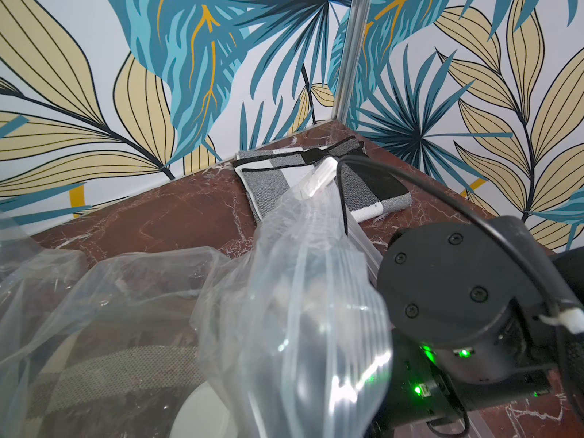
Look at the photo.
Which is closer: the spot at (482, 185), the spot at (336, 95)?

spot at (482, 185)

I'd like to know the distance between the spot at (291, 114) and the spot at (482, 185). Measure in m. Just the number.

0.53

Q: distance between the spot at (336, 95) and the spot at (490, 79) in m? Just the number.

0.40

From where the camera is, is the spot at (102, 198) the more distant one compared to the spot at (291, 114)?

No.

depth of the spot at (490, 79)
Measure in m. Just the number.

0.48

Say the depth of the spot at (403, 222). Measure in m. Just the number.

0.49

How far away does the spot at (481, 331) sit from the point where this was shot in m? Just the number.

0.09

